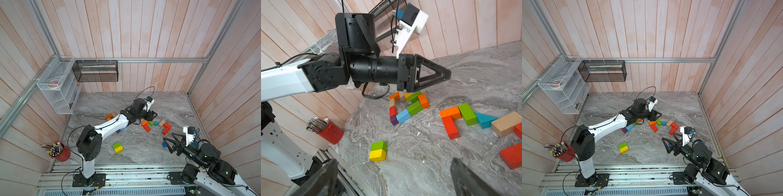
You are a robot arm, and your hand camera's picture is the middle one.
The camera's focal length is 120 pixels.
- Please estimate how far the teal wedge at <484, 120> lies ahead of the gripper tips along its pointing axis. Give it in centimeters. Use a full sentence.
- Only counting the approach direction, the teal wedge at <484, 120> is forward of the fingertip plane by 20.0 cm.
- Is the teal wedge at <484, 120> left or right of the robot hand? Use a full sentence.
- The teal wedge at <484, 120> is positioned to the gripper's right.
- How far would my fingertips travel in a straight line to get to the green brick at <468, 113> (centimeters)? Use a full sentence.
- The distance from the fingertips to the green brick at <468, 113> is 33.8 cm.
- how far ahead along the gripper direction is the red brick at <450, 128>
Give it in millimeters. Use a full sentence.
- The red brick at <450, 128> lies ahead of the gripper tips, along the gripper axis, by 215 mm.
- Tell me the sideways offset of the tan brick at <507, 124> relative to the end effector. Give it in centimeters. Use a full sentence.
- The side offset from the fingertips to the tan brick at <507, 124> works out to 27.7 cm to the right.
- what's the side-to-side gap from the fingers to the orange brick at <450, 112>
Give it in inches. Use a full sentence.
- Centering the tool tip on the orange brick at <450, 112> calls for a sideways translation of 7.2 in to the right.
